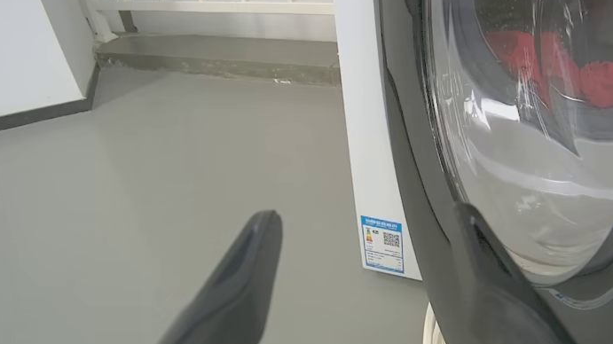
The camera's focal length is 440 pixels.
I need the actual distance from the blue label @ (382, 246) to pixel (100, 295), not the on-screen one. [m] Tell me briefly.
Looks like 0.46 m.
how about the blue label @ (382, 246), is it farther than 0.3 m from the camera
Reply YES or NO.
YES
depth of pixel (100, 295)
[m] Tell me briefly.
0.77 m from the camera.
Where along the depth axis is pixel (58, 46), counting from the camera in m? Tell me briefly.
I'd say 1.30 m.
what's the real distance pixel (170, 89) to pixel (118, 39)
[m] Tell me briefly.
Looks like 0.32 m.
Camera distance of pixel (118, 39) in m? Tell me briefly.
1.56 m.
